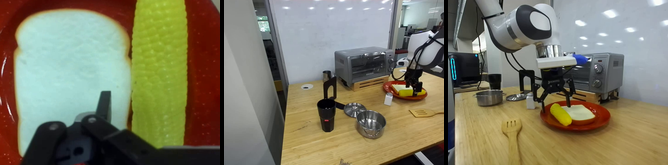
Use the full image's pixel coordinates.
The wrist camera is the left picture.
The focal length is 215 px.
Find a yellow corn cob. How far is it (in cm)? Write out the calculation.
Pixel: (160, 63)
Opposite edges: (131, 60), (187, 60)
Span in the image = 187 - 131 = 56 px
Physical span ≈ 3.8 cm
Depth = focal length · physical span / span in the image = 215 · 3.8 / 56 = 14.6 cm
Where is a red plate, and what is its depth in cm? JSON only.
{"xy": [213, 60], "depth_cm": 16.0}
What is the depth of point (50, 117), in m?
0.173
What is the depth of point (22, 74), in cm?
16.7
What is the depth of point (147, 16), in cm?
13.5
